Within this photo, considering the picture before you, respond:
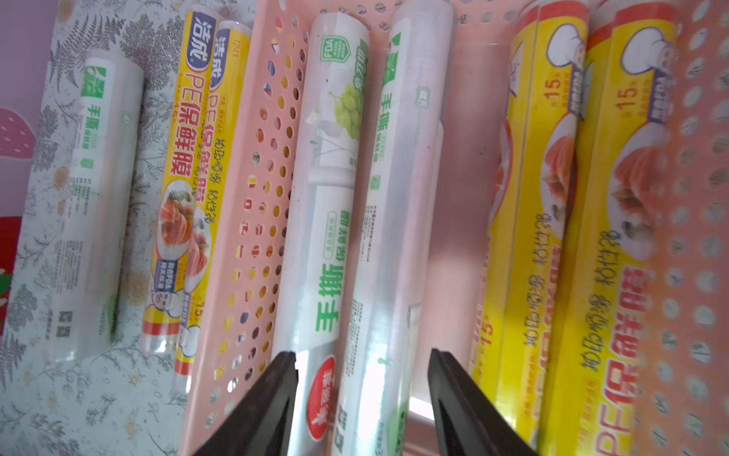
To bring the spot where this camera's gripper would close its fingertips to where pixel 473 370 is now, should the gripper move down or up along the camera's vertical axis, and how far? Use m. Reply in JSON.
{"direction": "down", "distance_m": 0.036}

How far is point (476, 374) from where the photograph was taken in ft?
0.523

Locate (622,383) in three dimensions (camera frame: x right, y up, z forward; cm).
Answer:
(13.4, -7.6, 13.1)

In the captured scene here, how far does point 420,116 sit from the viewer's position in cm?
17.4

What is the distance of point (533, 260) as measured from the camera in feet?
0.476

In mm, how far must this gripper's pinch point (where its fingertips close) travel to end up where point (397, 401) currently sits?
93

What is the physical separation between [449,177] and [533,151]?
6.0 cm

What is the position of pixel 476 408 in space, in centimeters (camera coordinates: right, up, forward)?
(3.0, -4.5, 6.7)

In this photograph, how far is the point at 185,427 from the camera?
0.160 meters

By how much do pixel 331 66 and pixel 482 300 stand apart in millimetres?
185

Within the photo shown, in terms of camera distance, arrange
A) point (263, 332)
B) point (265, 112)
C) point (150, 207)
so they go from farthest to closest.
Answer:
1. point (150, 207)
2. point (263, 332)
3. point (265, 112)

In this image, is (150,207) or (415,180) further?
(150,207)

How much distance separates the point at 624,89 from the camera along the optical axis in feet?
0.465

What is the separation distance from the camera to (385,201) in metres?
0.175

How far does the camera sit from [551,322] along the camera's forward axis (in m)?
0.150

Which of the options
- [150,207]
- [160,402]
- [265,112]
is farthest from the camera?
[150,207]

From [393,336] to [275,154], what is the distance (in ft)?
0.489

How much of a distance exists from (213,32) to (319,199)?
206 millimetres

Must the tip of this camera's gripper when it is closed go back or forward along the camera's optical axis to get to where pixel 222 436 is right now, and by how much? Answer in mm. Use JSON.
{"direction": "back", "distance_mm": 38}

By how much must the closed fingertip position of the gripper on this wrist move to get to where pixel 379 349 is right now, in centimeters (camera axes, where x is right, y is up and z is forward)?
(1.2, -2.7, 7.4)

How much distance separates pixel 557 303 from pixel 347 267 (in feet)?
0.476

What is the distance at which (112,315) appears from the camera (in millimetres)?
287

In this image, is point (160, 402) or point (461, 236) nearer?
point (461, 236)

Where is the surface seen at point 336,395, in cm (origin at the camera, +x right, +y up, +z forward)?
(-1.7, -12.1, 19.3)

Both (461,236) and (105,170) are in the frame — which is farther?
(105,170)

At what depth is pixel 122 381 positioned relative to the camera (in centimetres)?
28.5

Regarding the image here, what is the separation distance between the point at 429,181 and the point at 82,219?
345 millimetres
